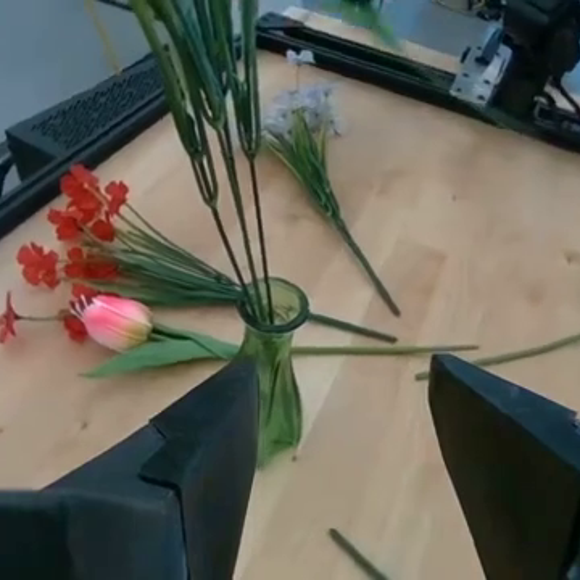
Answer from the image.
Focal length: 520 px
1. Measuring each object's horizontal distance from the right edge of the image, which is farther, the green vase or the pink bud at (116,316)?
the pink bud
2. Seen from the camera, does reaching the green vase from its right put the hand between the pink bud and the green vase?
no
